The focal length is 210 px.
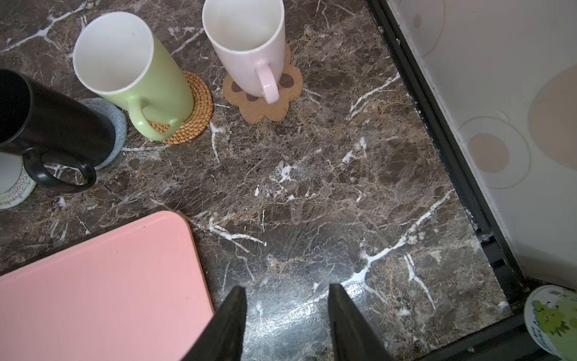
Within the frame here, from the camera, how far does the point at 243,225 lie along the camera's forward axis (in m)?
0.283

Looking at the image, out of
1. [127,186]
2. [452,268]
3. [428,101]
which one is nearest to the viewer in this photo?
[452,268]

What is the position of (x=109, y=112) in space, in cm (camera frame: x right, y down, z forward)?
(-26.7, -9.5, 30.3)

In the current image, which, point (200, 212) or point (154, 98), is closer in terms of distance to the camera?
point (154, 98)

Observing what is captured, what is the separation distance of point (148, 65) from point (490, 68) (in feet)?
1.315

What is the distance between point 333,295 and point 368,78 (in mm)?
302

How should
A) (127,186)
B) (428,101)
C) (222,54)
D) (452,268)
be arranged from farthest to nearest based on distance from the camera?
(428,101) > (127,186) > (452,268) > (222,54)

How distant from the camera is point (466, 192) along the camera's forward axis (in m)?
0.297

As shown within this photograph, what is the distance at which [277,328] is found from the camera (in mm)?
266

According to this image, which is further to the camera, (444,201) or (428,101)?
(428,101)

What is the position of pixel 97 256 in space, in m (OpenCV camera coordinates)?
(-0.261, 0.097, 0.280)

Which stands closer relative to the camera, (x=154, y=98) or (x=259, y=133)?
(x=154, y=98)

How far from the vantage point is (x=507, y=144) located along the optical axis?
0.276m

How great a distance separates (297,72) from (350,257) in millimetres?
254

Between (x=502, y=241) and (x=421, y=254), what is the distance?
143 millimetres

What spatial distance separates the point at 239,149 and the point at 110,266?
0.228 metres

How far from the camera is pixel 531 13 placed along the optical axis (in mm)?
213

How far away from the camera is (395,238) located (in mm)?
275

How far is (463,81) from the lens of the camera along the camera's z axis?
30.2 centimetres

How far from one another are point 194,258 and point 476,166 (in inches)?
17.43

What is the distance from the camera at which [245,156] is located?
29.5 cm

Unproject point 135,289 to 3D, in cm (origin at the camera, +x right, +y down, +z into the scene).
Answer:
(-20.4, 13.6, 27.3)

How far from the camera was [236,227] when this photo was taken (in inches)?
11.13
